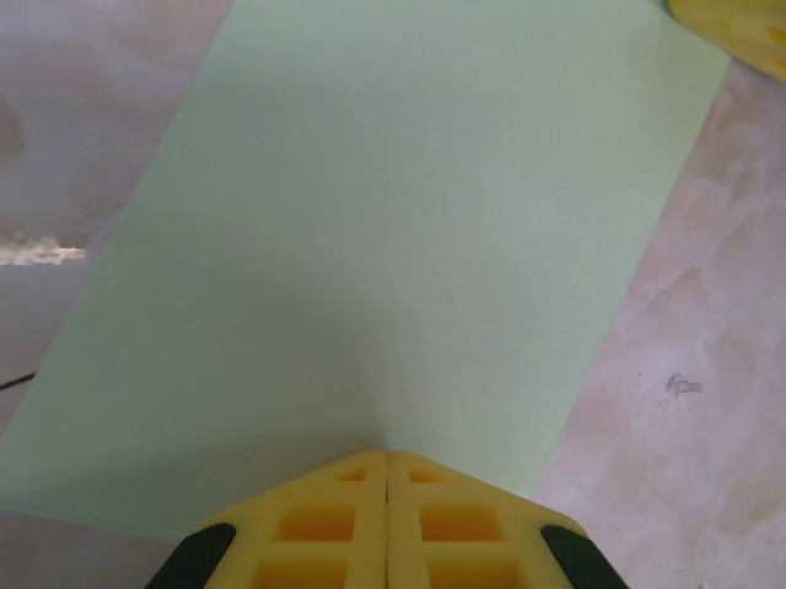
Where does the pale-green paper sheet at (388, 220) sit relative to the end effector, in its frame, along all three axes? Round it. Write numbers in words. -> left: zero centimetres, up: five centimetres, forward: two centimetres
